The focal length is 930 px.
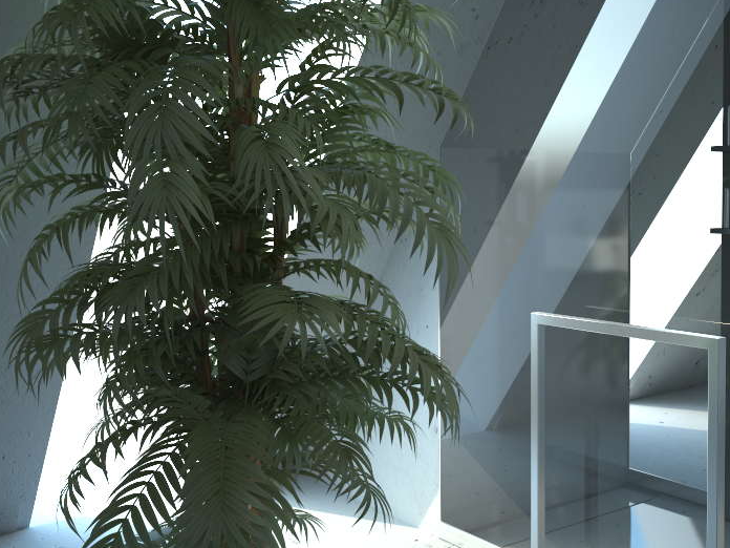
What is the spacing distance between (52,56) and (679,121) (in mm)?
1510

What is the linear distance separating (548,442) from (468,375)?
40 cm

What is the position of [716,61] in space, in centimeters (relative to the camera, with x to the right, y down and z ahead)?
(87, -53, 224)

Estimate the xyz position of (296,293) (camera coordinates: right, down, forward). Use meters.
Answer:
(-0.12, 0.03, 1.69)

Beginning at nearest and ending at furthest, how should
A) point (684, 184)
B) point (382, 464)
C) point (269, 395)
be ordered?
point (269, 395) < point (684, 184) < point (382, 464)

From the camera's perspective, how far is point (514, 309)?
2901 mm

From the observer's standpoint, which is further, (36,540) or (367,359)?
(36,540)

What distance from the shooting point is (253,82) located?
6.25 feet

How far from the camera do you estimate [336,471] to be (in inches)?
60.2

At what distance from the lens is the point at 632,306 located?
8.22ft

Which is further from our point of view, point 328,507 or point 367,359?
point 328,507

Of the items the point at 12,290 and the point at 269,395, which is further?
the point at 12,290

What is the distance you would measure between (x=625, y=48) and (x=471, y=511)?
160cm

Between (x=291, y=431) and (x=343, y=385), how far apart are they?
0.14 m

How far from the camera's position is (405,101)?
296cm

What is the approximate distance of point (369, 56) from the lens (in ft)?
9.09

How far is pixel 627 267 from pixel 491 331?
0.61m

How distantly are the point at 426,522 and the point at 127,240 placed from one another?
1.90 meters

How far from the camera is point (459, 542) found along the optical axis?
3188mm

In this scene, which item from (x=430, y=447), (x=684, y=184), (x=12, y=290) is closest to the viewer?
(x=684, y=184)

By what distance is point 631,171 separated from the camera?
2479mm

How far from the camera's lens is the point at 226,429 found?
1586 millimetres

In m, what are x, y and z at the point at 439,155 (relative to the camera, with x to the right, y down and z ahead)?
(0.26, -0.40, 3.16)
